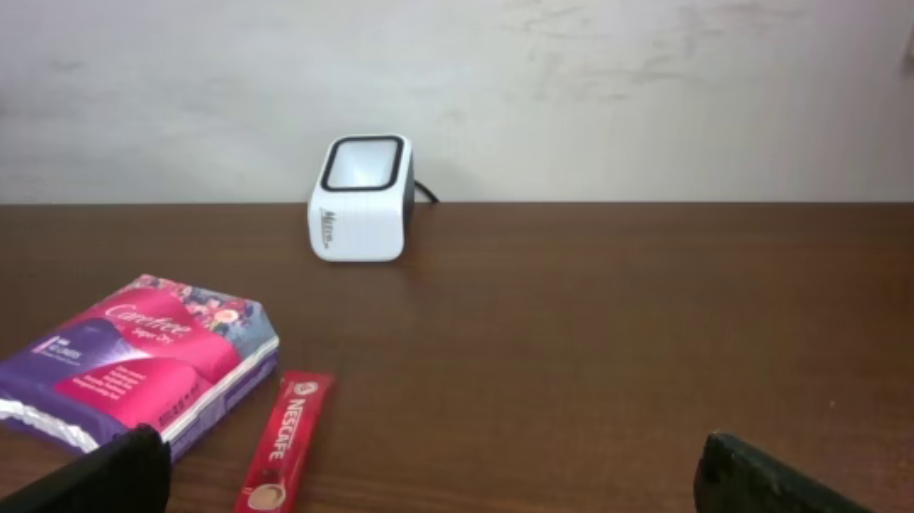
Q1. How far is the red stick pack laterally from where the fingertips are, in inches? Use signs: + is left.
A1. 3.3

Q2. To aim at the red stick pack, must I shift up or down in what my camera sees?
A2. down

Q3. Determine if the end effector, advanced 3.4 inches along its pointing direction, would still be short of the red stick pack. Reply YES or NO.
A3. YES.

